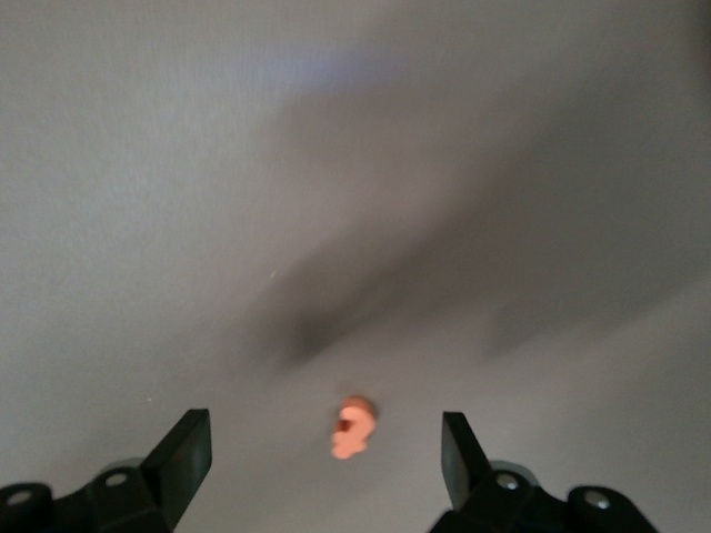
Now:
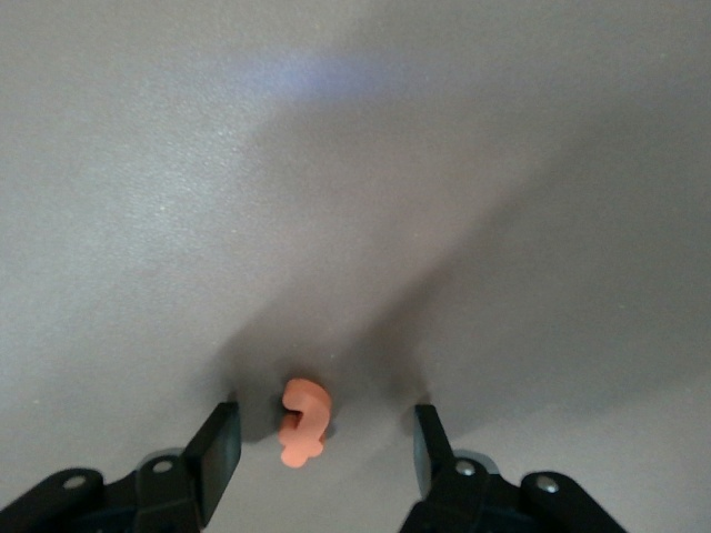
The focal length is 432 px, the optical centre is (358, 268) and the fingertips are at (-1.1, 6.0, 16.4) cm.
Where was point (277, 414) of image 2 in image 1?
[331, 421]
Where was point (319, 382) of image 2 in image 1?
[364, 398]
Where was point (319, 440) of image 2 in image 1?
[363, 438]
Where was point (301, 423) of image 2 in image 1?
[350, 426]
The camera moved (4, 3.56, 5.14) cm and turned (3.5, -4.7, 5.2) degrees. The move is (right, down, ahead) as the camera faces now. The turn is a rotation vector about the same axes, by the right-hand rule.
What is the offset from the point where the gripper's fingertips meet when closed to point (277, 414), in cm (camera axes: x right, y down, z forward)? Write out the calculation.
In image 1: (331, 421)
Lens distortion: small
Without the rotation = (331, 421) rotated by (-3.5, 4.7, -5.2) degrees = (382, 452)
Shift in x = 382 - 277 = 105 px
Pixels from centre = 382 - 358 = 24 px
Depth = (focal length * move right - pixels from centre * move ahead) / shift = (432 * 4 - 24 * 5.14) / 105 = (1728 - 123.36) / 105 = 1604.64 / 105 = 15.3 cm
Right of the camera = (x - centre x) * depth / focal length = (277 - 358) * 15.3 / 432 = -2.9 cm
Down from the camera = (y - centre y) * depth / focal length = (414 - 268) * 15.3 / 432 = 5.2 cm
From the fingertips = (right, down, depth) - fingertips = (-2.9, 5.2, 15.3) - (-1.1, 6.0, 16.4) = (-1.8, -0.8, -1.1) cm
Between the fingers? yes
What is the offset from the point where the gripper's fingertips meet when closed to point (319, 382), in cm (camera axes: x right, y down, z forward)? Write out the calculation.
In image 1: (364, 398)
Lens distortion: small
Without the rotation = (364, 398) rotated by (-3.5, 4.7, -5.2) degrees = (413, 425)
Shift in x = 413 - 319 = 94 px
Pixels from centre = 413 - 358 = 55 px
Depth = (focal length * move right - pixels from centre * move ahead) / shift = (432 * 4 - 55 * 5.14) / 94 = (1728 - 282.7) / 94 = 1445.3 / 94 = 15.4 cm
Right of the camera = (x - centre x) * depth / focal length = (319 - 358) * 15.4 / 432 = -1.4 cm
Down from the camera = (y - centre y) * depth / focal length = (382 - 268) * 15.4 / 432 = 4.1 cm
From the fingertips = (right, down, depth) - fingertips = (-1.4, 4.1, 15.4) - (-1.1, 6.0, 16.4) = (-0.3, -1.9, -1.0) cm
Between the fingers? no
